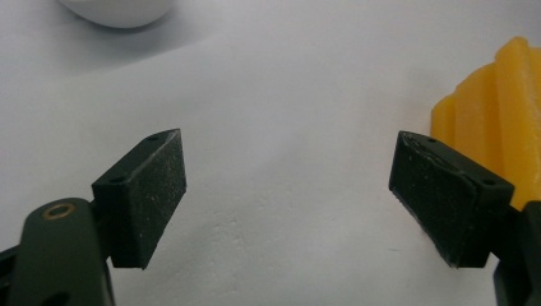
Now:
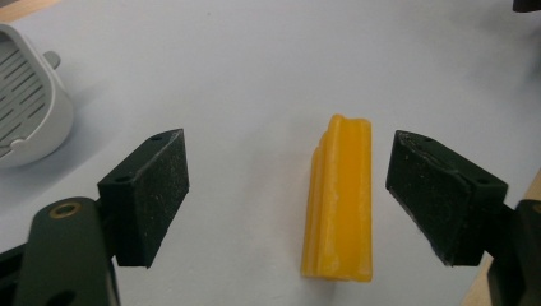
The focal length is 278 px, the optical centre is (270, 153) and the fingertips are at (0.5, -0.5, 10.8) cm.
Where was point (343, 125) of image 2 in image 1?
[529, 52]
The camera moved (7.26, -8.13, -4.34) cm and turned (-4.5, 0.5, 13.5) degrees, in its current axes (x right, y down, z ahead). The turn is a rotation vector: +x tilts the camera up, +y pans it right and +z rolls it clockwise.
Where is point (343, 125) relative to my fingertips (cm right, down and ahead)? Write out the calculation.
In image 1: (529, 52)
Lens distortion: small
With the camera's turn undone = (529, 52) rotated by (4.5, -0.5, -13.5) degrees = (501, -33)
Parallax in x = 501 - 343 = 158 px
Pixels from centre = 501 - 270 = 231 px
Depth = (focal length · move right - pixels from centre · move ahead) / parallax = (278 · 7.26 - 231 · (-4.34)) / 158 = (2018.28 - (-1002.54)) / 158 = 3020.82 / 158 = 19.1 cm
Right of the camera = (x - centre x) · depth / focal length = (343 - 270) · 19.1 / 278 = 5.0 cm
Down from the camera = (y - centre y) · depth / focal length = (125 - 153) · 19.1 / 278 = -1.9 cm
From the fingertips = (right, down, depth) - fingertips = (5.0, -1.9, 19.1) - (0.5, -0.5, 10.8) = (4.5, -1.4, 8.3) cm
Between the fingers? no
